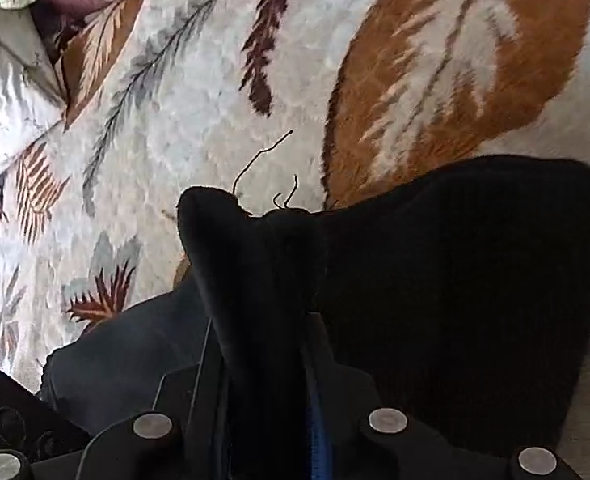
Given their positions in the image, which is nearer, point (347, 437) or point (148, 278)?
point (347, 437)

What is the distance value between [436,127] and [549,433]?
0.420 feet

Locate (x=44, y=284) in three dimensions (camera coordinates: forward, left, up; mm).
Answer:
(471, 259, -50)

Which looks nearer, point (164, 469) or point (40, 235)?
point (164, 469)

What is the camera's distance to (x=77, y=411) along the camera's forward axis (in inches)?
12.76

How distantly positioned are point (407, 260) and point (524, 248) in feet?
0.132

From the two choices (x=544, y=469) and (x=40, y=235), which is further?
(x=40, y=235)

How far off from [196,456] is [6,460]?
33mm

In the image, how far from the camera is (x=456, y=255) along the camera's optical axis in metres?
0.159

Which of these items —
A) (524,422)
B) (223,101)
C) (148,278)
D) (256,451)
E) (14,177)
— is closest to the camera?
(256,451)

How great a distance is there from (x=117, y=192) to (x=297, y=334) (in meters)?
0.320

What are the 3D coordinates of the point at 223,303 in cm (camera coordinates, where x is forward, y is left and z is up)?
(10.0, 1.4, -1.3)

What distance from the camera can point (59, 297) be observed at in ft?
1.456

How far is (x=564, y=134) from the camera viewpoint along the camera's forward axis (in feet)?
0.527

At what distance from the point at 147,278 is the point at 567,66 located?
0.289m

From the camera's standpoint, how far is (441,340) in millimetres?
158

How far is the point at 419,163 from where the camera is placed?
0.203 metres

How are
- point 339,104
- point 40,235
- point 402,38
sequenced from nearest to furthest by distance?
point 402,38 → point 339,104 → point 40,235

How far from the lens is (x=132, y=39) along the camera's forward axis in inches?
16.38

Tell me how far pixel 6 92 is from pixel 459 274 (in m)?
0.505

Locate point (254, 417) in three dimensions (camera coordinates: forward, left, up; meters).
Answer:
(0.098, 0.008, -0.037)

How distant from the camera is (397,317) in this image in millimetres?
166

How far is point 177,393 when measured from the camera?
0.312 ft
